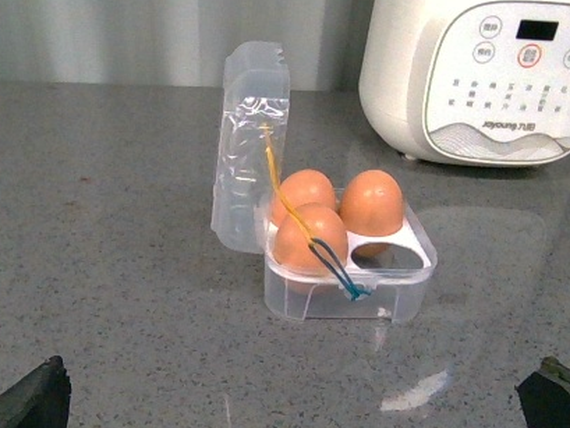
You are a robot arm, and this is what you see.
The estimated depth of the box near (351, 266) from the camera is 311 millimeters.
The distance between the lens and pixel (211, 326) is 308 millimeters.
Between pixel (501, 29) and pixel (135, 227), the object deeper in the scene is pixel (501, 29).
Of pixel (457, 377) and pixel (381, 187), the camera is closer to pixel (457, 377).
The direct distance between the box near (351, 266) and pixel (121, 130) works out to 359 millimeters.
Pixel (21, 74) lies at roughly 708 millimeters from the camera.
